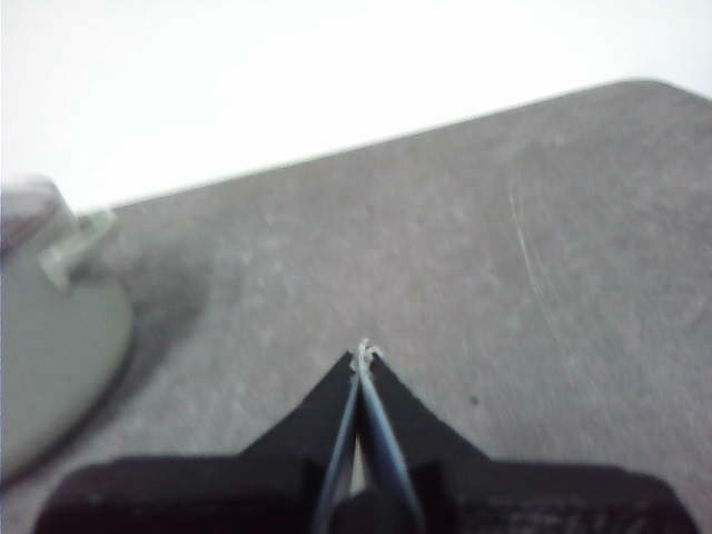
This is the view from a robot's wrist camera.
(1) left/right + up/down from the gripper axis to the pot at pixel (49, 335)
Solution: Left: 0.206 m / down: 0.090 m.
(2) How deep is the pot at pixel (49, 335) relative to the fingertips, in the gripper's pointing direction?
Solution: 0.177 m.
